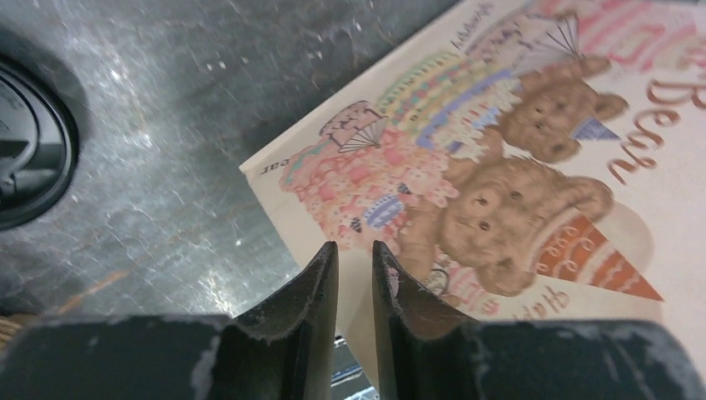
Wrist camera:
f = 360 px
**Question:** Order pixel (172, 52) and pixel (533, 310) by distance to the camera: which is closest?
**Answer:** Pixel (533, 310), I think.

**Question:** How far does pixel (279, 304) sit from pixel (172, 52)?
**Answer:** About 0.181 meters.

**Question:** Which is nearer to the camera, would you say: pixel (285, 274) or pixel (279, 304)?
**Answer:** Pixel (279, 304) is nearer the lens.

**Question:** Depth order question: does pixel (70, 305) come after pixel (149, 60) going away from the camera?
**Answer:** Yes.

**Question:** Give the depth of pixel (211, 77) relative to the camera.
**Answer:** 0.215 meters.

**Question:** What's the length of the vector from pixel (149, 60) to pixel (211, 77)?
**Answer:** About 0.033 meters, straight-line.

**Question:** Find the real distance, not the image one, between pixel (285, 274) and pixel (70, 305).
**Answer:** ~0.154 meters

